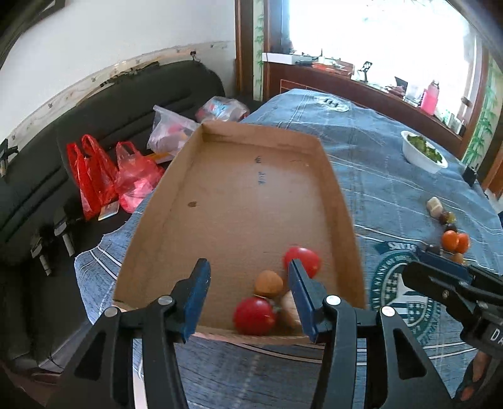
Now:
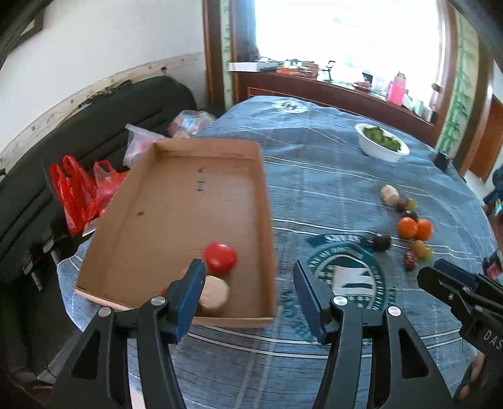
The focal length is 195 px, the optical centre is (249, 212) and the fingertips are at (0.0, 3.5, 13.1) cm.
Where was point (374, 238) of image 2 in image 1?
[426, 248]
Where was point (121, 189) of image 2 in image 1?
[168, 174]
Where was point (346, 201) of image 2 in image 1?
[400, 208]
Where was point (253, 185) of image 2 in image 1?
[317, 182]
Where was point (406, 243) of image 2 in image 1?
[448, 254]
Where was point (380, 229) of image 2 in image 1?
[428, 239]
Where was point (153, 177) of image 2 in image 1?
[202, 163]
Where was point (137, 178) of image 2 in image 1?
[185, 162]
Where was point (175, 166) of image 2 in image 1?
[227, 153]
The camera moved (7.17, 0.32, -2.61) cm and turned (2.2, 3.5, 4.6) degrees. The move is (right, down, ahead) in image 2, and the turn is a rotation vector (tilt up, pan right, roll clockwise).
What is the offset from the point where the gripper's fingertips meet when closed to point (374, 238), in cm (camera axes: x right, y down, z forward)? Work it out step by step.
Match in image 1: (426, 248)
Lens distortion: too large to triangulate
Depth by eye ≈ 21.8 cm
Right of the camera ≈ 16.7 cm
Down from the camera ≈ 3.3 cm
From the fingertips = (right, down, depth) − fingertips = (16.7, 3.3, 21.8) − (0.0, 3.5, 13.1) = (16.7, -0.2, 8.7) cm
Would the fingertips close on that exact spot? no
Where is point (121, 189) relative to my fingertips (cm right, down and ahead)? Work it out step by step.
Match in image 1: (168, 174)
Lens distortion: too large to triangulate
Depth by eye ≈ 23.0 cm
Right of the camera ≈ -18.1 cm
Down from the camera ≈ -3.3 cm
From the fingertips = (right, down, depth) − fingertips = (-18.1, -3.3, 23.0) − (0.0, 3.5, 13.1) = (-18.1, -6.8, 9.9) cm
Would the fingertips close on that exact spot? no
